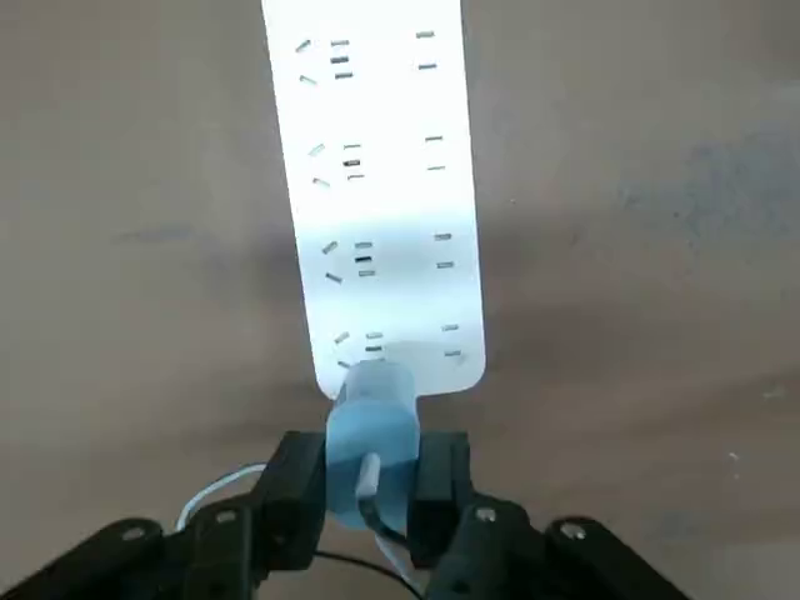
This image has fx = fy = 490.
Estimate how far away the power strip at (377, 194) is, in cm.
21.2
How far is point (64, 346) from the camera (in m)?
0.241
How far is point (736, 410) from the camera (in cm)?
26.3
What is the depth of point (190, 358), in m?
0.245
